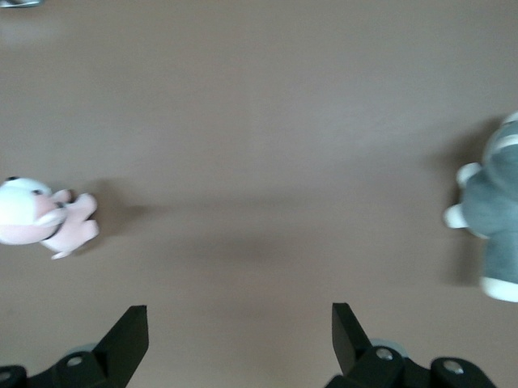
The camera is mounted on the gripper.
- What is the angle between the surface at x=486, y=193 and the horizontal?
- 69 degrees
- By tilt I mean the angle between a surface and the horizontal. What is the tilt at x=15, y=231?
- 31 degrees
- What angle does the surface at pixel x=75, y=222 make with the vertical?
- 11 degrees
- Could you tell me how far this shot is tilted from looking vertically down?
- 12 degrees
